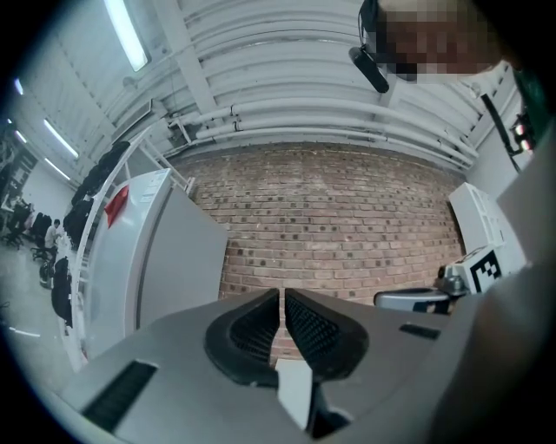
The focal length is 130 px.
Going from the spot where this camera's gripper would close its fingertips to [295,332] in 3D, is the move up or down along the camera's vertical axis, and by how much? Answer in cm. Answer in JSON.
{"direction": "down", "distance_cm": 3.2}

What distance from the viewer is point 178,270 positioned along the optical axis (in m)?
0.410

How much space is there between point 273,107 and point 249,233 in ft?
3.538

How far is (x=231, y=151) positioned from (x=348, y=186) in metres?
1.277

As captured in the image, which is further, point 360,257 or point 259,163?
point 259,163

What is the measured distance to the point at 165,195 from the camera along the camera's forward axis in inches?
13.96

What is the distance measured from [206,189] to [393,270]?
65.02 inches

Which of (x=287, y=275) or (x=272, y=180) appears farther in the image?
(x=272, y=180)

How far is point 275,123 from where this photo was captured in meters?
1.043

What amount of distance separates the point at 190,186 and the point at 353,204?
1.401m

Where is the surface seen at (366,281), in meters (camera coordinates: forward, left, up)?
(0.685, -0.540, -0.369)

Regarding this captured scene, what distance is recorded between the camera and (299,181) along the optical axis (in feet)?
3.402

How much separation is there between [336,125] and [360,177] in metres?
0.547

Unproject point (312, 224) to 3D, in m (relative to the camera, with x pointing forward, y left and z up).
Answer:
(0.877, -0.226, -0.013)

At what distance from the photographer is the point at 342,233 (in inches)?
32.56

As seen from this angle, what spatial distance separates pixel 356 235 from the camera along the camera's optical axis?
0.811m

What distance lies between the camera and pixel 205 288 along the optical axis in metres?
0.563

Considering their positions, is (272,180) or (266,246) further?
(272,180)

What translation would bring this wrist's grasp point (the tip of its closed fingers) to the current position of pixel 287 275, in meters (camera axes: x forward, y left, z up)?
(0.651, -0.040, -0.270)

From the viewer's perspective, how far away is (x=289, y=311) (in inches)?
3.70

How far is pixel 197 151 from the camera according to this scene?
144.9 cm

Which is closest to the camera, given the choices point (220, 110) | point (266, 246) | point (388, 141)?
point (266, 246)

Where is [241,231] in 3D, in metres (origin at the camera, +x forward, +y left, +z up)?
(0.911, 0.273, -0.063)

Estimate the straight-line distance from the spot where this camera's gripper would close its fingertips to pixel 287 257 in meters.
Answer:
0.716

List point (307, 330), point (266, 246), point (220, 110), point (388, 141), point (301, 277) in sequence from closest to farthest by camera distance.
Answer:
1. point (307, 330)
2. point (301, 277)
3. point (266, 246)
4. point (220, 110)
5. point (388, 141)

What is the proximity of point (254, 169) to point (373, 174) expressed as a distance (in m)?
1.111

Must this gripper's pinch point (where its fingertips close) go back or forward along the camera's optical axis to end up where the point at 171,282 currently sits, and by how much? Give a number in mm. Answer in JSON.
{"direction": "forward", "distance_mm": 260}
